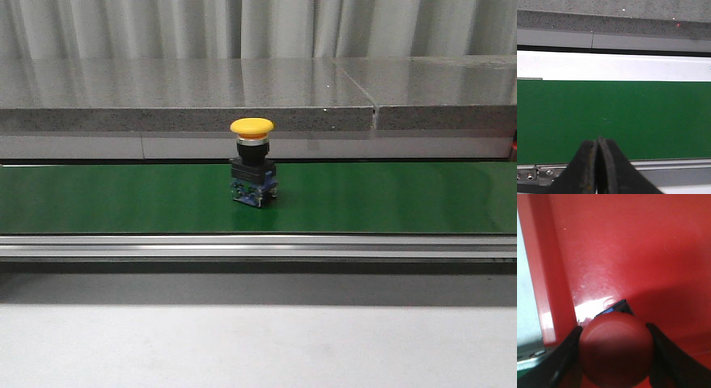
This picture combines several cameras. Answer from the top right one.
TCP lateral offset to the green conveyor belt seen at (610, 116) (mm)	24 right
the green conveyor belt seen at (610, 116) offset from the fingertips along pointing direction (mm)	220
